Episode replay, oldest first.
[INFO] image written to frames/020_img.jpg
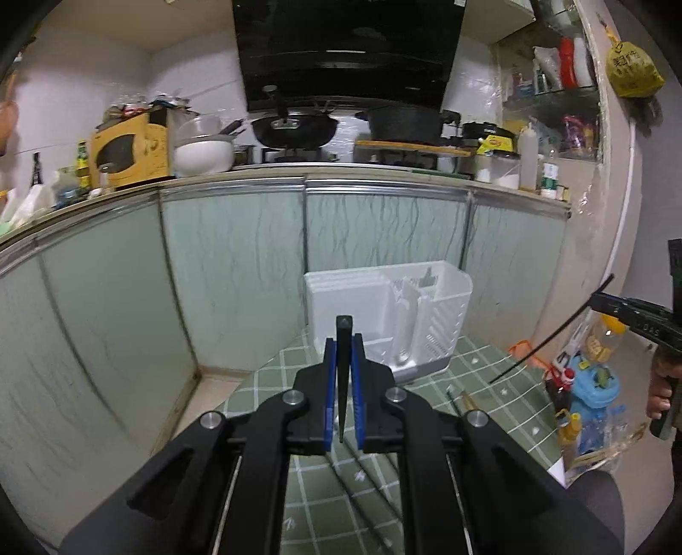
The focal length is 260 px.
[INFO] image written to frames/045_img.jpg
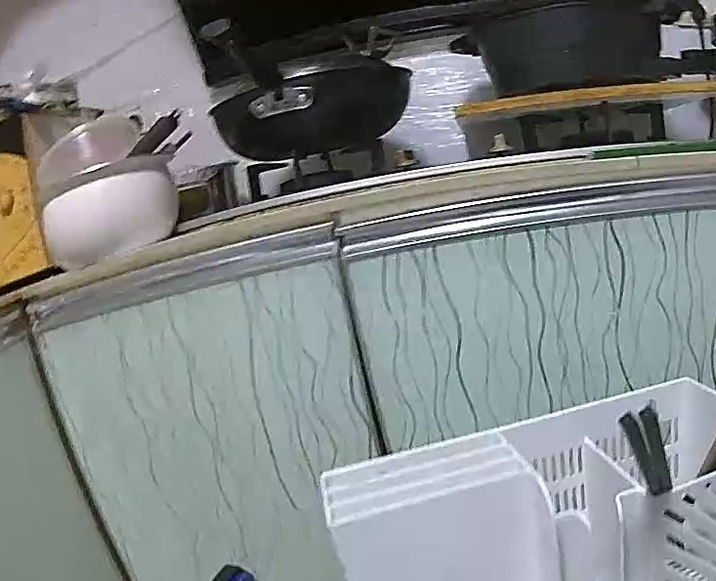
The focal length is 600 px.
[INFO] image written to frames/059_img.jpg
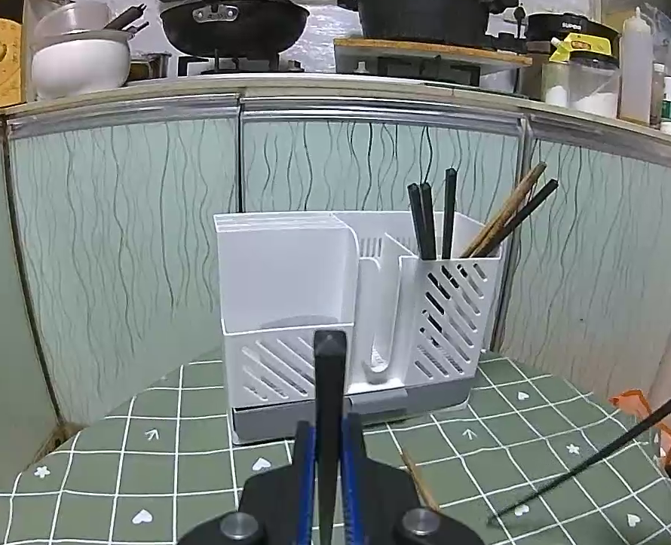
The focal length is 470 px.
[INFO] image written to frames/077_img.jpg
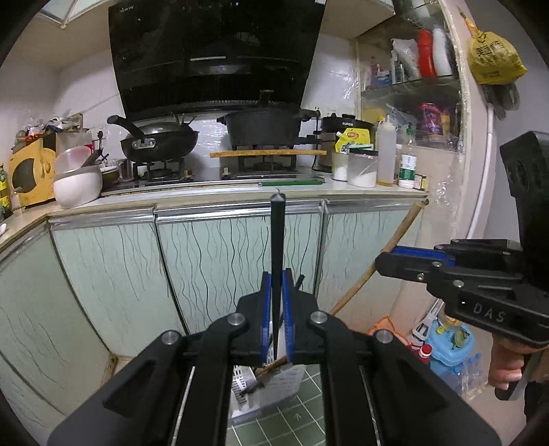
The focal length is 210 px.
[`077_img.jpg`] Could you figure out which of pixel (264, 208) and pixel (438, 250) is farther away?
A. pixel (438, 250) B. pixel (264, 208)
B
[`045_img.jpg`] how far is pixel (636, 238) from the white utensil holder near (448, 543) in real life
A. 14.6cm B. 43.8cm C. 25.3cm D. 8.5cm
B
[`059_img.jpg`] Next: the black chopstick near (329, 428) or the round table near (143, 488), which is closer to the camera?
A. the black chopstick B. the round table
A
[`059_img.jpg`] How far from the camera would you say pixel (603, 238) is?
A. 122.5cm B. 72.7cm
B
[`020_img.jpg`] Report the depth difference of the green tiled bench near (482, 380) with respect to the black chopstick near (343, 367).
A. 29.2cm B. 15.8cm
A
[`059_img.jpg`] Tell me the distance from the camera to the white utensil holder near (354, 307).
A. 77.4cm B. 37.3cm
B
